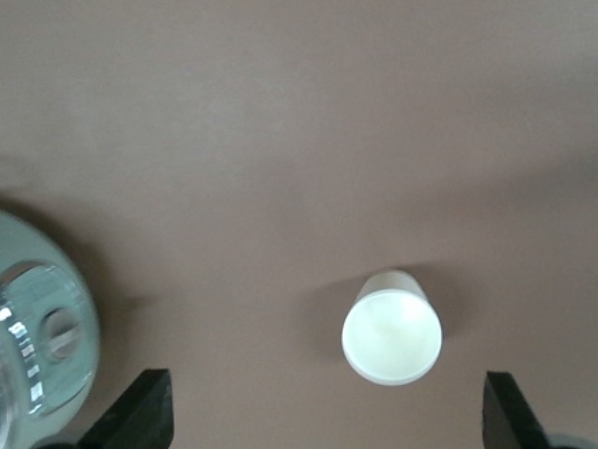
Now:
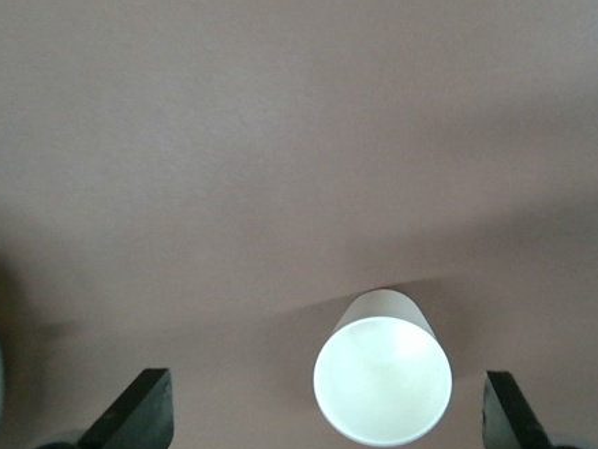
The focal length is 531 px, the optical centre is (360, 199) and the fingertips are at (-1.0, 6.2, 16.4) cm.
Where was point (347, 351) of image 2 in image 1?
[365, 318]
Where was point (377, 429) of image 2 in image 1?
[386, 371]
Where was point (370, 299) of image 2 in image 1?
[381, 278]
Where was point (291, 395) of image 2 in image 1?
[324, 353]
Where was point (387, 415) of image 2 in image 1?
[394, 363]
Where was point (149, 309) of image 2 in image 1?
[211, 286]
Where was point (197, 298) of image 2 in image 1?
[248, 277]
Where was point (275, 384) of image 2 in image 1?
[311, 345]
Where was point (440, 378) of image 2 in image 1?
[433, 336]
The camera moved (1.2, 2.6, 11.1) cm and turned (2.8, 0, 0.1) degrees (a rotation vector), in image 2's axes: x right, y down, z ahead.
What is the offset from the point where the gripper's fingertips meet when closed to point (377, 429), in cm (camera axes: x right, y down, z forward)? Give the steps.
Same point in image 1: (386, 371)
Lens distortion: small
With the camera's turn undone = (386, 371) rotated by (-2.8, 0, -0.1) degrees = (387, 400)
Shift in y = 400 - 429 = -29 px
Pixels from centre = 400 - 199 = 201 px
Depth = (focal length × move down - pixels from centre × move ahead) / shift = (531 × 2.6 - 201 × 11.1) / (-29) = (1380.6 - 2231.1) / (-29) = -850.5 / (-29) = 29.3 cm
Right of the camera = (x - centre x) × depth / focal length = (377 - 360) × 29.3 / 531 = 0.9 cm
Down from the camera = (y - centre y) × depth / focal length = (429 - 199) × 29.3 / 531 = 12.7 cm
Offset = (right, down, depth) - fingertips = (0.9, 12.7, 29.3) - (-1.0, 6.2, 16.4) = (1.9, 6.5, 12.9) cm
Would the fingertips close on that exact spot? no
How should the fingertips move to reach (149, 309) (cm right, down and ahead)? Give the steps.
Same point in image 1: (211, 286)
Lens distortion: small
With the camera's turn undone = (211, 286) rotated by (-2.8, 0, -0.1) degrees = (210, 313)
Shift in x = 210 - 149 = 61 px
Pixels from centre = 210 - 360 = -150 px
Depth = (focal length × move right - pixels from centre × move ahead) / shift = (531 × 1.2 - (-150) × 11.1) / 61 = (637.2 - (-1665)) / 61 = 2302.2 / 61 = 37.7 cm
Right of the camera = (x - centre x) × depth / focal length = (149 - 360) × 37.7 / 531 = -15.0 cm
Down from the camera = (y - centre y) × depth / focal length = (309 - 199) × 37.7 / 531 = 7.8 cm
Offset = (right, down, depth) - fingertips = (-15.0, 7.8, 37.7) - (-1.0, 6.2, 16.4) = (-14.0, 1.6, 21.3) cm
Would the fingertips close on that exact spot? no
